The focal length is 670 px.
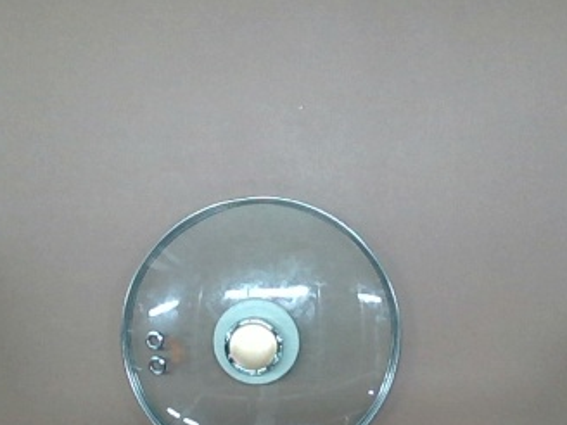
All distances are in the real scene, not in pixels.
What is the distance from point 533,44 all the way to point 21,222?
46.4 centimetres

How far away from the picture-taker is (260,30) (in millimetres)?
593

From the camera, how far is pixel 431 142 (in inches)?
22.86

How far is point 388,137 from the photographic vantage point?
58.2 centimetres

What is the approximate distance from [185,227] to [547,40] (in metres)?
0.344

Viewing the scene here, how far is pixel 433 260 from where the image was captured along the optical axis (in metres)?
0.574

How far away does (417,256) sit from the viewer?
1.884 ft

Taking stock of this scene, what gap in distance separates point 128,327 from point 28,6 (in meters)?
0.290

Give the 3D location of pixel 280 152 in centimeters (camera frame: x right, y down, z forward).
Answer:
(-0.2, -5.0, 58.5)

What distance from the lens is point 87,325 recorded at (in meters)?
0.580

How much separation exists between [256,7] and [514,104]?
233 millimetres

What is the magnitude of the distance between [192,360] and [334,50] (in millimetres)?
292

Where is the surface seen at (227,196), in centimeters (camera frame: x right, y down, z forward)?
(-4.8, -1.3, 58.4)

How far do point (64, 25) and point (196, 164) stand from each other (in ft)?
0.541

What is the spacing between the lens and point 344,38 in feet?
1.934

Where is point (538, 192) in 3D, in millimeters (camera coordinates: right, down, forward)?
(217, -16, 574)

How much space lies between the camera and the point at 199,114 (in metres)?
0.589

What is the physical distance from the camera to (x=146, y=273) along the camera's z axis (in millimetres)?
580
